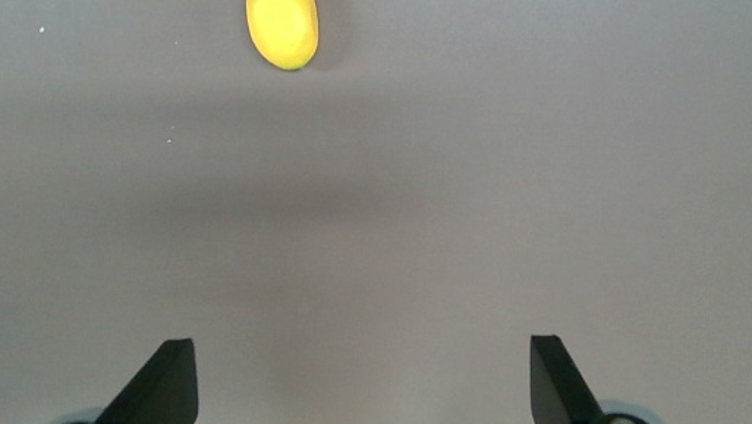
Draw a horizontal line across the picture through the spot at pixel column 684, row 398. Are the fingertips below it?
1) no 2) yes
1
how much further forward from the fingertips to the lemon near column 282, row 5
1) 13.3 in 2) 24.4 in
1
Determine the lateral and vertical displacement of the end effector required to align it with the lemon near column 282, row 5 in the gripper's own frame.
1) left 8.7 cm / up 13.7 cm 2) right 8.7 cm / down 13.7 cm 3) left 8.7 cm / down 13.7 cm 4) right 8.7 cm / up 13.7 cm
1
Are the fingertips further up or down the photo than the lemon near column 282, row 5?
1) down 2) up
1
